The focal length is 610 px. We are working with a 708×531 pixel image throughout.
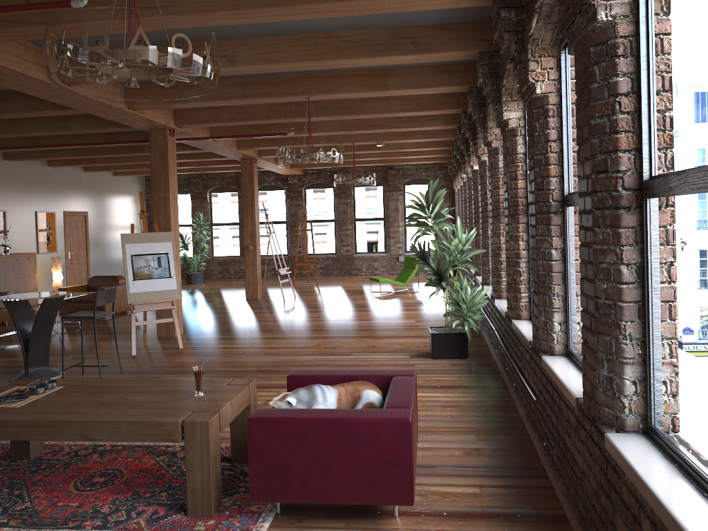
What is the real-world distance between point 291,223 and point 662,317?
53.1 ft

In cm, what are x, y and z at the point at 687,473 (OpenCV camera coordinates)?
(115, 82, 212)

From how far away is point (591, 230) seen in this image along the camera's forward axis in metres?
2.69

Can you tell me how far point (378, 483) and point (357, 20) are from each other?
391cm

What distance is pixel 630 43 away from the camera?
2.50 m

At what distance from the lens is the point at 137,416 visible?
3.44m

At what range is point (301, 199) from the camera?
18210 millimetres

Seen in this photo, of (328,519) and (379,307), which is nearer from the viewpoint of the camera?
(328,519)

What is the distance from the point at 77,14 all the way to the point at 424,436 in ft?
11.6

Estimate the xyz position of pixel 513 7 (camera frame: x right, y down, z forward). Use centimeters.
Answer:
(107, -153, 410)

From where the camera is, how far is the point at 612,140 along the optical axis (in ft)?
8.35

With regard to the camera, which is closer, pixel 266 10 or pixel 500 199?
pixel 266 10

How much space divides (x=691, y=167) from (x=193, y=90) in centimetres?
246

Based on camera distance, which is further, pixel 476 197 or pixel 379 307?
pixel 379 307

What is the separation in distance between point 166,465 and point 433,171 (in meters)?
14.4

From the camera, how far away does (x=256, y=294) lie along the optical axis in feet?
44.1

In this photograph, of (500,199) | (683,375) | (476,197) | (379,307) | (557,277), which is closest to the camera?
(683,375)

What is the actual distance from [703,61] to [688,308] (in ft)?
2.71

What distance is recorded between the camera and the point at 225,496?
11.8 feet

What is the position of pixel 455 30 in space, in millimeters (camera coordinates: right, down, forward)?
(928, -1878, 5572)

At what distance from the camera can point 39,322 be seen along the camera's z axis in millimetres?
6674

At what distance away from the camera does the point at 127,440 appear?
11.1ft

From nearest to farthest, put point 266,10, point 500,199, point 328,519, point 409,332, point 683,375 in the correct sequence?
point 683,375 < point 328,519 < point 266,10 < point 500,199 < point 409,332
